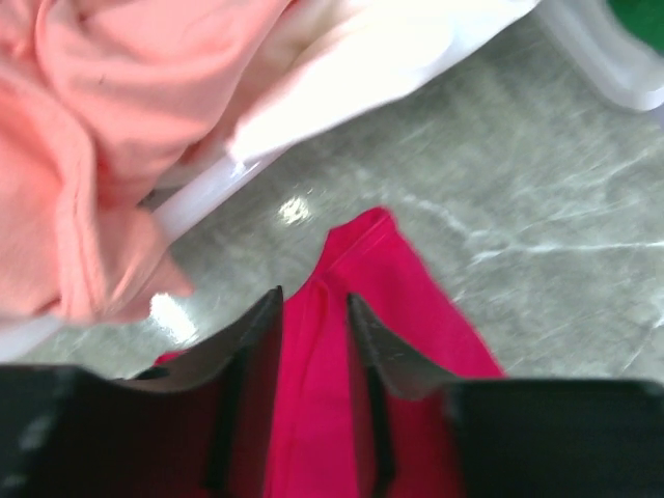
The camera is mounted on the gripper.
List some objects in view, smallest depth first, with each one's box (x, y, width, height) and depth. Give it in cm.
1. pink cloth: [0, 0, 288, 322]; 12.3 cm
2. white plastic basket: [0, 0, 538, 361]; 14.8 cm
3. white cloth: [170, 0, 368, 185]; 15.0 cm
4. clear plastic container: [0, 151, 282, 211]; 15.4 cm
5. clear plastic container: [535, 0, 129, 111]; 25.4 cm
6. red cloth: [265, 208, 238, 290]; 25.9 cm

